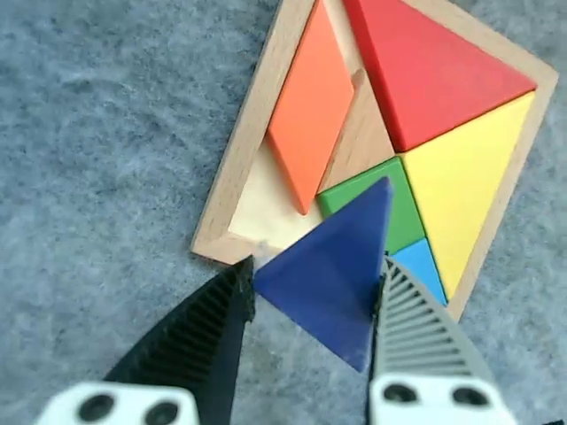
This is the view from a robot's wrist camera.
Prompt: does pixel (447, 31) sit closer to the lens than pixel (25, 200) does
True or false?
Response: false

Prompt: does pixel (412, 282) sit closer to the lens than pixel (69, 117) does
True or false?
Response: true

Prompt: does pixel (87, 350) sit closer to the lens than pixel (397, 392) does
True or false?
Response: false

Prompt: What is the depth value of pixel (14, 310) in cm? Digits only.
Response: 13.2

